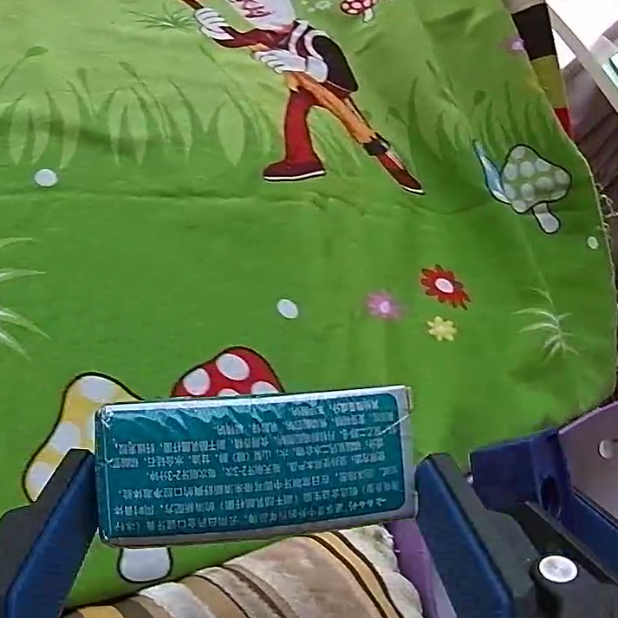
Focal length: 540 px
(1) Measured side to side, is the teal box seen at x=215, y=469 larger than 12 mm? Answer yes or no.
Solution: yes
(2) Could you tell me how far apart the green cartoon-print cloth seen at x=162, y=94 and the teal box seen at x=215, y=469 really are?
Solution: That's roughly 234 mm.
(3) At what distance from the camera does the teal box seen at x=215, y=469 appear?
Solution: It's about 106 mm away.
